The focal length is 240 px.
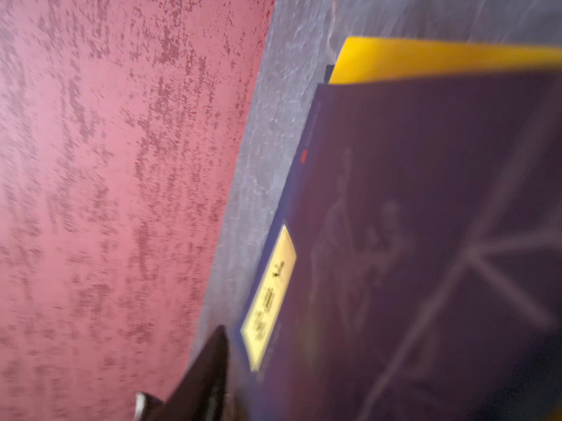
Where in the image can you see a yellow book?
(451, 58)

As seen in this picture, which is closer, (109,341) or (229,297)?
(229,297)

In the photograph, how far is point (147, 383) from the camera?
24.14 inches

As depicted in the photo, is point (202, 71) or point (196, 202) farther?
point (196, 202)

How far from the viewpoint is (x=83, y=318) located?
42.7cm

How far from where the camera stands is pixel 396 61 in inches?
4.11

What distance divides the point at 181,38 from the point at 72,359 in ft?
1.94

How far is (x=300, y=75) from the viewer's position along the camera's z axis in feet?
0.77

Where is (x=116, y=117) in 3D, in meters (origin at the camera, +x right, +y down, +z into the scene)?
(-0.211, -0.112, 0.294)

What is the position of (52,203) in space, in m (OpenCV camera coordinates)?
(-0.312, -0.009, 0.311)

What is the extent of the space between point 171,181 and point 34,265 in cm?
23.2

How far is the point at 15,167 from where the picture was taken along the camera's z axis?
27.5 cm

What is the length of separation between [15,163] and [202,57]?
258mm

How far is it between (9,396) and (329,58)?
772 millimetres

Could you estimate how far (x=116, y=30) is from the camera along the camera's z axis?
0.25m

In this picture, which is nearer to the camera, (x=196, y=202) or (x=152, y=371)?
(x=196, y=202)

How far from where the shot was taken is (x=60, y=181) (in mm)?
303

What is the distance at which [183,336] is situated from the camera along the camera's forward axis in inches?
22.73

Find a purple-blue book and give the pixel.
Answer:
(451, 237)
